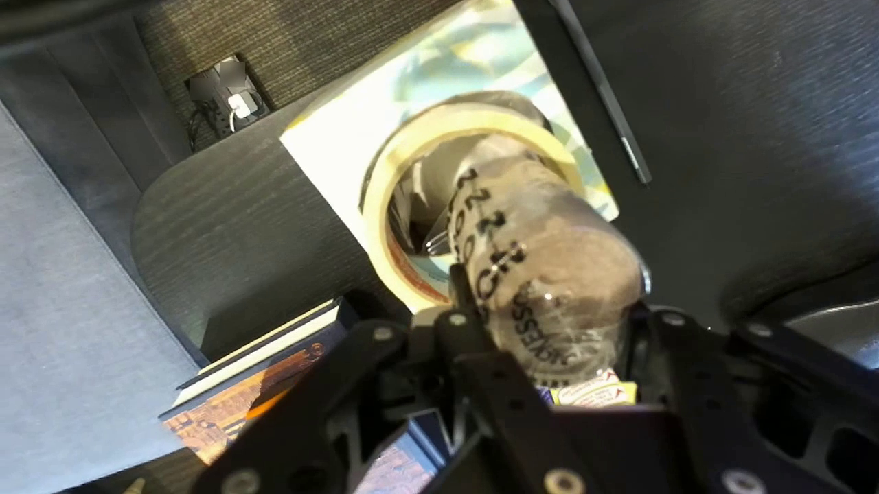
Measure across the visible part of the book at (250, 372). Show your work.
Real size: about 14.3 cm
Endpoints: (181, 438), (325, 302)
Size in the image = sqrt((325 - 181)^2 + (438 - 302)^2) = 198 px
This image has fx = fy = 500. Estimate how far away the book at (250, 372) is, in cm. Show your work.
Distance from the camera = focal length * real size / size in the image = 500 * 14.3 / 198 = 36.1 cm
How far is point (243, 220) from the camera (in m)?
0.364
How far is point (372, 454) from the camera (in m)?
0.113
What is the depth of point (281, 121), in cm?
33.7
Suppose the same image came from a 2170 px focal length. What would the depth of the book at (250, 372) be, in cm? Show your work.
Distance from the camera = focal length * real size / size in the image = 2170 * 14.3 / 198 = 156.7 cm
